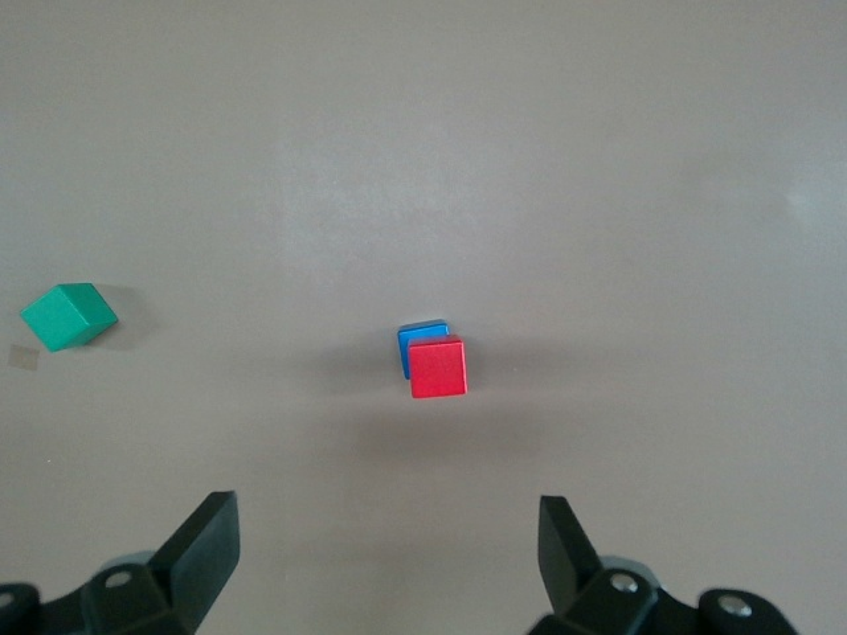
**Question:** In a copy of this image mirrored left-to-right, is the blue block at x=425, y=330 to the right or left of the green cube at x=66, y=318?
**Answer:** left

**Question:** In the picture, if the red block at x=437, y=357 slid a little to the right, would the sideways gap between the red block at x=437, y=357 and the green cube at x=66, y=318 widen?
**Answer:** yes

